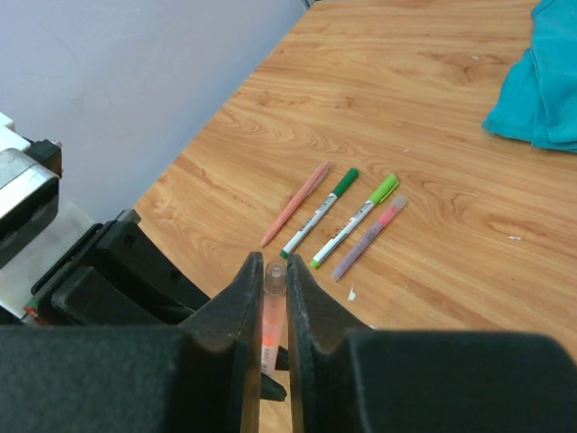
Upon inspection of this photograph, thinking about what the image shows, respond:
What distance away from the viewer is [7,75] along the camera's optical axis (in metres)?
0.566

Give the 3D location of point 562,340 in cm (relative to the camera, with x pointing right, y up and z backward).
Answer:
(20.6, -9.3, -29.0)

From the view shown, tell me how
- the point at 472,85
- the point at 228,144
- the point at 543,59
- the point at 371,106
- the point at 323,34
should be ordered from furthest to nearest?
1. the point at 323,34
2. the point at 228,144
3. the point at 371,106
4. the point at 472,85
5. the point at 543,59

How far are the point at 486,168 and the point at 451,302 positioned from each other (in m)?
0.152

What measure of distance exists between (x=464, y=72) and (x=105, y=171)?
62.4 centimetres

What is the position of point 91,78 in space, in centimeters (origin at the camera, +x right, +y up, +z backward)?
(-33.9, 23.7, -63.9)

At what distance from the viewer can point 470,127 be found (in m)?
0.436

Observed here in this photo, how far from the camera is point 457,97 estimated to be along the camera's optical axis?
1.540 feet

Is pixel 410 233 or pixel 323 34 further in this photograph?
pixel 323 34

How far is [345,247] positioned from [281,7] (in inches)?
24.72

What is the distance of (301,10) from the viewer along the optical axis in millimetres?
849

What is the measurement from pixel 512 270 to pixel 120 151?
2.178 feet

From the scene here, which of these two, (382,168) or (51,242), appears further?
(382,168)

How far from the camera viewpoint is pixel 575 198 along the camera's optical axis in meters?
0.340

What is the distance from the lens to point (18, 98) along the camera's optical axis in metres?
0.585

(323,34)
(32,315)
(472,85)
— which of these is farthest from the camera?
(323,34)

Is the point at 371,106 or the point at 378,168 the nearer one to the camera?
the point at 378,168

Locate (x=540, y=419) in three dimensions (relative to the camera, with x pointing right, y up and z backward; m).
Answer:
(0.020, -0.016, -0.030)

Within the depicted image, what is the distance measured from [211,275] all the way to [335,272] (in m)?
0.184

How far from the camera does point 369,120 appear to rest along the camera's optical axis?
1.716 feet

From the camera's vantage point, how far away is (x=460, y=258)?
1.182 feet

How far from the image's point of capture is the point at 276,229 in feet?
1.602

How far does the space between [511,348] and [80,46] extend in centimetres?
74.4
